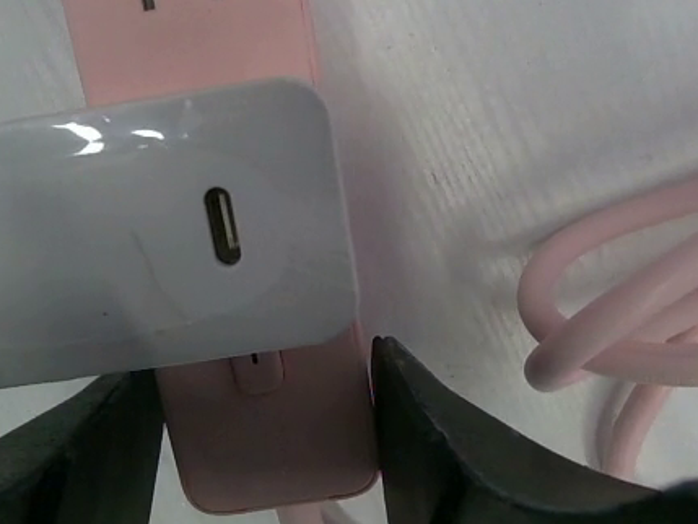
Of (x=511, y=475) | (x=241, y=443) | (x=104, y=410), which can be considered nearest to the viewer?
(x=511, y=475)

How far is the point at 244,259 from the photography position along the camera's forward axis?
0.081 m

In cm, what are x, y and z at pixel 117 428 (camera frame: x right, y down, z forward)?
(-3.9, 2.8, 10.4)

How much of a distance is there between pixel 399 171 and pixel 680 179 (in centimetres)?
6.4

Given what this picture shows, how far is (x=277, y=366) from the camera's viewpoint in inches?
4.94

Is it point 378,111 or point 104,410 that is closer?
point 104,410

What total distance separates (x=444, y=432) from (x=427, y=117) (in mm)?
76

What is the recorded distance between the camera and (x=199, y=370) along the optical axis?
0.126m

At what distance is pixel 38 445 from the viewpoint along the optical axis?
85mm

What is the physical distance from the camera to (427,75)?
0.140 meters

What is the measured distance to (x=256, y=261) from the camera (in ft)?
0.266

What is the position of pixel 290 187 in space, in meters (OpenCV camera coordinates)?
(-0.007, -0.009, 0.080)

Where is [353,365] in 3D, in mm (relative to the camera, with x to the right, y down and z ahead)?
(1, 21, 128)

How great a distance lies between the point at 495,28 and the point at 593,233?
5.1 centimetres

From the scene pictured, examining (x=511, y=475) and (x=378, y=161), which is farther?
(x=378, y=161)

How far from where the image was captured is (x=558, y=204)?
14.8cm

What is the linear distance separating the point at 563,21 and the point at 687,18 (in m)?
0.026

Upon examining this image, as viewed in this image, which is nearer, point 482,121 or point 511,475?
point 511,475

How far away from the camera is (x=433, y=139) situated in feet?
0.472

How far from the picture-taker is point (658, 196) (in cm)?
14.6

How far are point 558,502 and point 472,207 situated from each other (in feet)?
0.307

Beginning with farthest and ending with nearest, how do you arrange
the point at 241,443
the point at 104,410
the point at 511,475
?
the point at 241,443 > the point at 104,410 > the point at 511,475

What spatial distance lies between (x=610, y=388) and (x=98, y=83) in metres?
0.136
